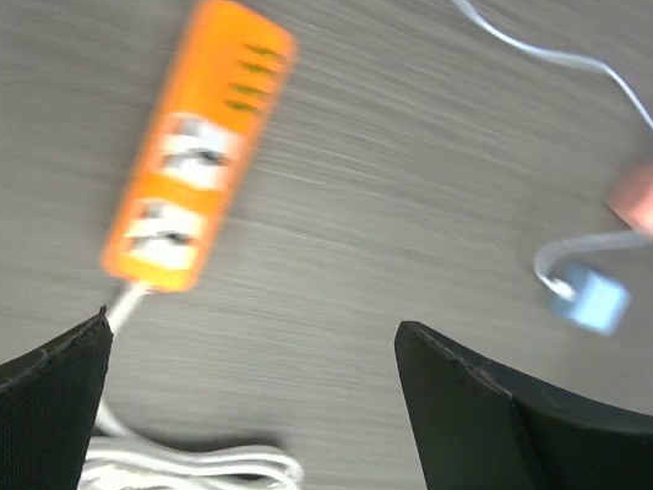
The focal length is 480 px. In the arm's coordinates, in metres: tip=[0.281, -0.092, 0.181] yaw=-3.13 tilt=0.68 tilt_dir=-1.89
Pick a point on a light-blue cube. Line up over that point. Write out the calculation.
Light-blue cube: at (598, 306)
Spot straight below the gripper: (199, 247)
Offset right in the picture ≈ 0.312 m
Offset up in the picture ≈ -0.062 m
Picture right, in the arm's axes = (cos(yaw), sin(yaw)) = (cos(-3.13), sin(-3.13)) = (-1.000, -0.012)
Picture up, in the arm's axes = (-sin(yaw), cos(yaw)) = (0.012, -1.000)
Move = offset right * picture right + offset up * picture up = 0.312 * (-1.000, -0.012) + (-0.062) * (0.012, -1.000) = (-0.313, 0.058) m
Goal = tip + move = (0.281, -0.092) + (-0.313, 0.058) = (-0.032, -0.034) m
Distance to move = sqrt((-0.313)^2 + 0.058^2) = 0.318 m
Lined up to begin with (within 0.02 m)? 0.318 >= 0.02, so no
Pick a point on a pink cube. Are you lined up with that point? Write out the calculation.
Pink cube: at (636, 196)
Spot straight below the gripper: (199, 247)
Offset right in the picture ≈ 0.348 m
Offset up in the picture ≈ 0.023 m
Picture right, in the arm's axes = (cos(yaw), sin(yaw)) = (cos(-3.13), sin(-3.13)) = (-1.000, -0.012)
Picture up, in the arm's axes = (-sin(yaw), cos(yaw)) = (0.012, -1.000)
Move = offset right * picture right + offset up * picture up = 0.348 * (-1.000, -0.012) + 0.023 * (0.012, -1.000) = (-0.348, -0.027) m
Goal = tip + move = (0.281, -0.092) + (-0.348, -0.027) = (-0.067, -0.119) m
Distance to move = sqrt((-0.348)^2 + (-0.027)^2) = 0.349 m
Lined up (within 0.02 m)? 0.349 >= 0.02, so no
